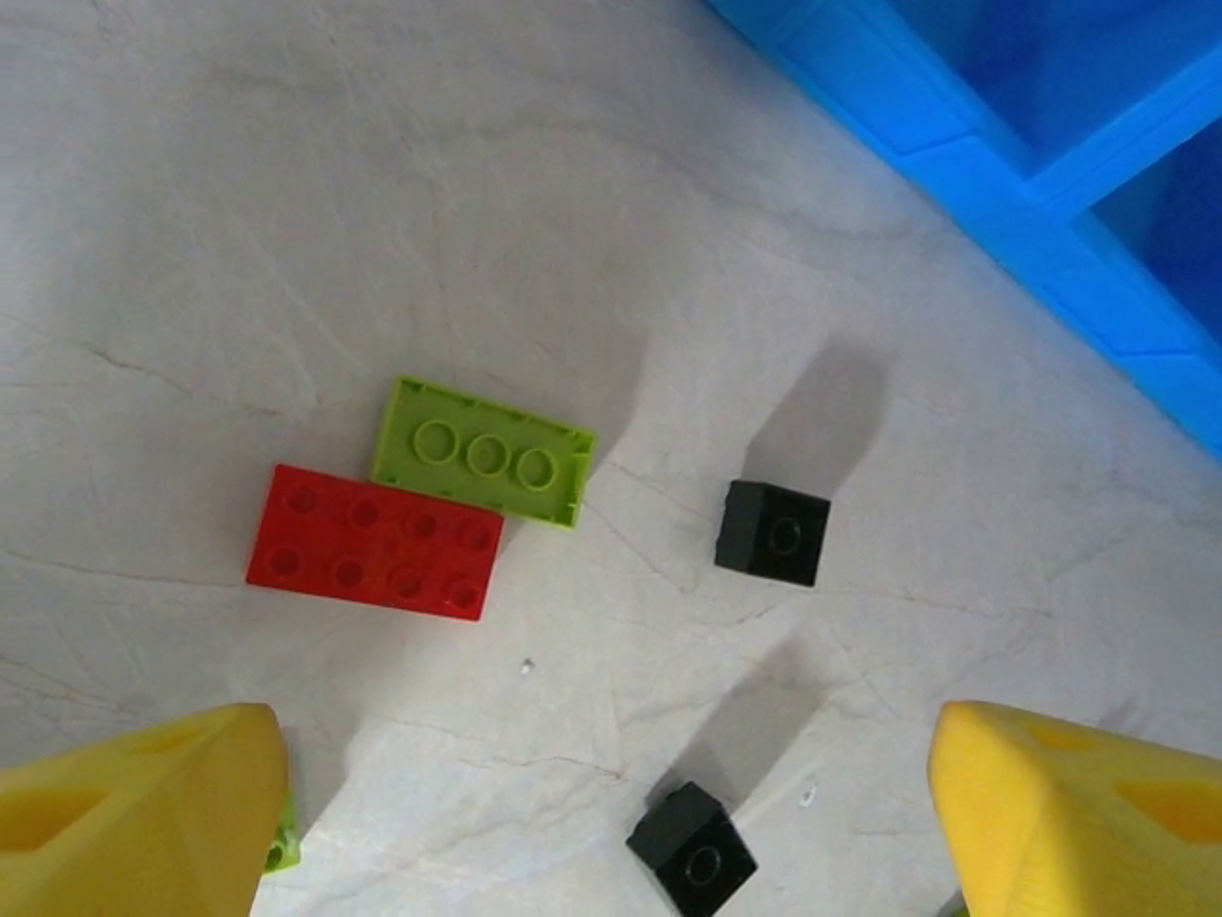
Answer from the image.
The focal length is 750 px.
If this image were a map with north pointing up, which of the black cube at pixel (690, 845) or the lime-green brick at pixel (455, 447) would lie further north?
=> the lime-green brick
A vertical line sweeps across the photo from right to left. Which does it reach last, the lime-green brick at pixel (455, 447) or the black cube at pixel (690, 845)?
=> the lime-green brick
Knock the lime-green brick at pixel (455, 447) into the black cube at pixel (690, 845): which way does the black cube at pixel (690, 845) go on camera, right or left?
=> right
